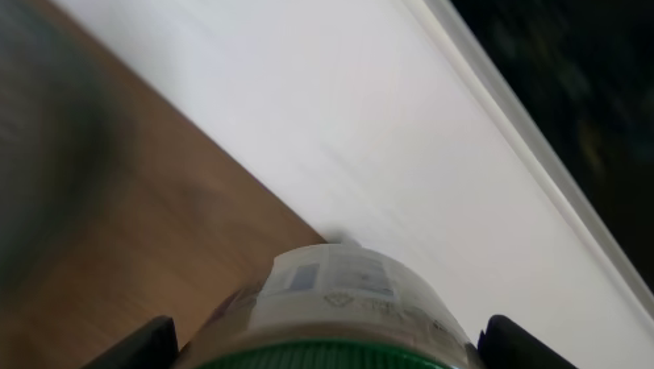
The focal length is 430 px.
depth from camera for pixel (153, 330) Roughly 3.3 inches from the viewpoint.
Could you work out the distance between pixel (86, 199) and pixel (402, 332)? Estimated: 19.9 inches.
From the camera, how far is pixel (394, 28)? Around 18.6 inches.
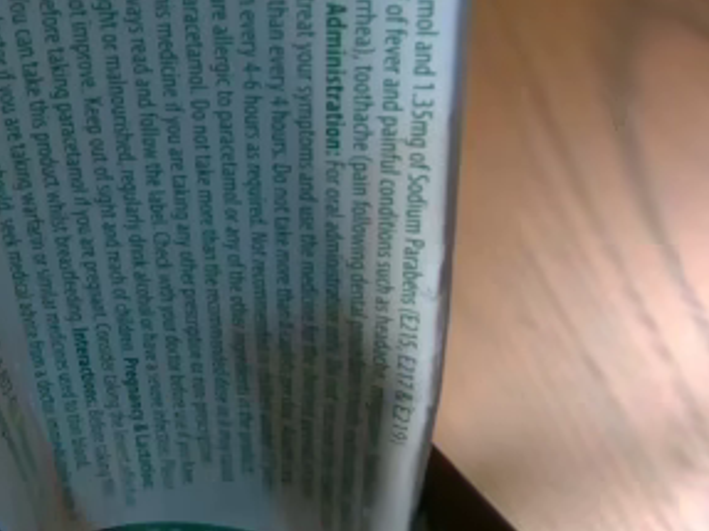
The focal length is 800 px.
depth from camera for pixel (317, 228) Roughly 2.5 inches from the viewpoint.
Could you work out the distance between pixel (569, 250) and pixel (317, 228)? Estimated: 9.3 inches.
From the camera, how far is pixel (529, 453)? Around 11.9 inches.
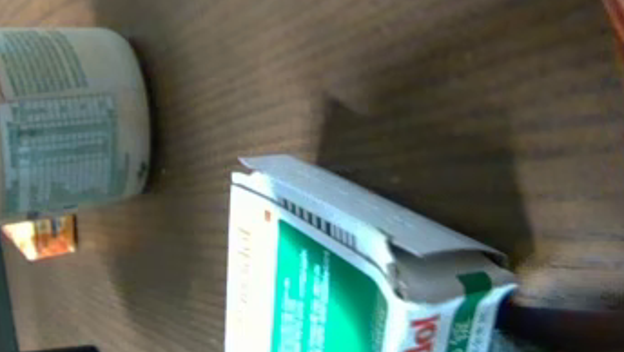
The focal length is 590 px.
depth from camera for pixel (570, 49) Roughly 3.0 inches from the viewpoint.
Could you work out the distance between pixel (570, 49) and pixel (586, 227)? Estimated: 0.9 inches.
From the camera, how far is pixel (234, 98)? Around 5.4 inches.
